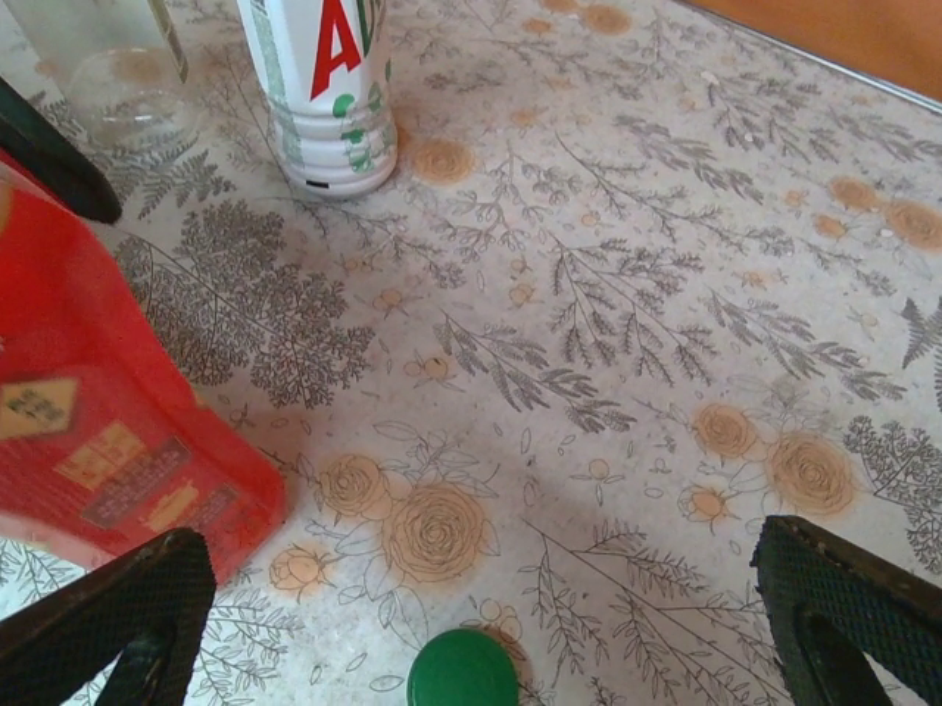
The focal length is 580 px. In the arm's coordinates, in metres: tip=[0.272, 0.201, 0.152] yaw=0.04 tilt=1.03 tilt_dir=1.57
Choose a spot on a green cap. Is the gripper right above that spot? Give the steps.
Green cap: pixel (462, 672)
Where the gripper would land: (458, 641)
Gap right in the picture ≈ 0.002 m
Gap up in the picture ≈ -0.011 m
Picture right, in the arm's axes = (cos(yaw), sin(yaw)) = (cos(0.04), sin(0.04)) = (0.999, 0.040)
Picture up, in the arm's axes = (-sin(yaw), cos(yaw)) = (-0.040, 0.999)
Move = gap right × picture right + gap up × picture up = 0.002 × (0.999, 0.040) + (-0.011) × (-0.040, 0.999) = (0.002, -0.011) m
New position = tip + move = (0.272, 0.201) + (0.002, -0.011) = (0.274, 0.190) m
Length of the move = √(0.002² + (-0.011)²) = 0.011 m
Lined up (within 0.02 m)? 0.011 < 0.02, so yes
